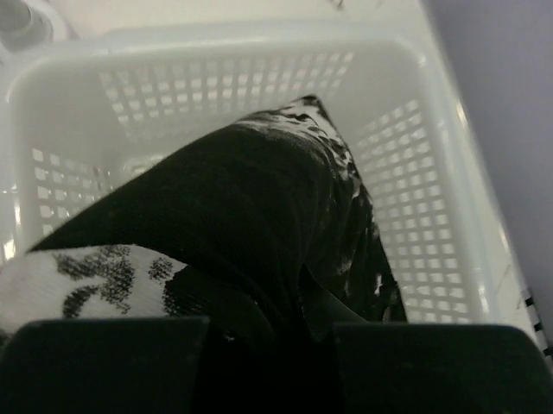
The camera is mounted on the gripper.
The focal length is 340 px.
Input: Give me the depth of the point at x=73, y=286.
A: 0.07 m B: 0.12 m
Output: A
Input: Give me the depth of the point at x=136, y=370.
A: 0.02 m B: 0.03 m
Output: B
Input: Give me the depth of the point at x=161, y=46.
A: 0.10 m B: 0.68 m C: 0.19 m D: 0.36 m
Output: C
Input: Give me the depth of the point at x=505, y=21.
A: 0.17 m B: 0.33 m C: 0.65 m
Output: B
